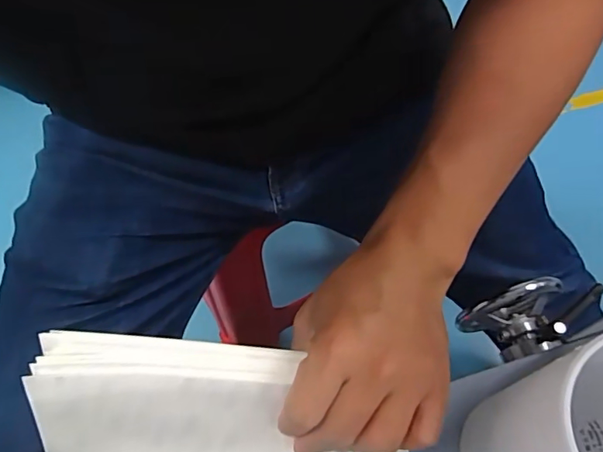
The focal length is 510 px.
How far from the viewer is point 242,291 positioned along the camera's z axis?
754mm

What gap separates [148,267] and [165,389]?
169mm

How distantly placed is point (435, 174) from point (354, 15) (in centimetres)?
16.5

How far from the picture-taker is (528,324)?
1.416ft

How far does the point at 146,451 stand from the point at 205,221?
0.194 metres

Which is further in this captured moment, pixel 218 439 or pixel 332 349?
pixel 218 439

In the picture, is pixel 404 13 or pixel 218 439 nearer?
pixel 218 439

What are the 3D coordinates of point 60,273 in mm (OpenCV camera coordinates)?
(-199, 39, 418)

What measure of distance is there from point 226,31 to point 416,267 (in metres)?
0.251

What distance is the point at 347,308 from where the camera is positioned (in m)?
0.267

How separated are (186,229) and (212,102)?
0.109 metres

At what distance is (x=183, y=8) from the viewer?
1.316ft

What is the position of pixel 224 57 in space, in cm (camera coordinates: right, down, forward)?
(-6.2, -13.5, 41.6)

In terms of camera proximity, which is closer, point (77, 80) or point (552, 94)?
point (552, 94)

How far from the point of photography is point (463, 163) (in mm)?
291

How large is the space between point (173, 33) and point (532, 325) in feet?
1.242

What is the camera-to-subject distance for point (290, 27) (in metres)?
0.405

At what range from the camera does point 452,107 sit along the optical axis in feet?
0.989

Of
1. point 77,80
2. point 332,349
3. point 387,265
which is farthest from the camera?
point 77,80

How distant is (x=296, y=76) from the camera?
415 mm

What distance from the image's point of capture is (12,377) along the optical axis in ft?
1.380

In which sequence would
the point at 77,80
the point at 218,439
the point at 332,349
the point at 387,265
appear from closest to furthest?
the point at 332,349
the point at 387,265
the point at 218,439
the point at 77,80

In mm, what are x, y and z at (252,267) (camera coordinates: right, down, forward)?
(-68, 57, 702)
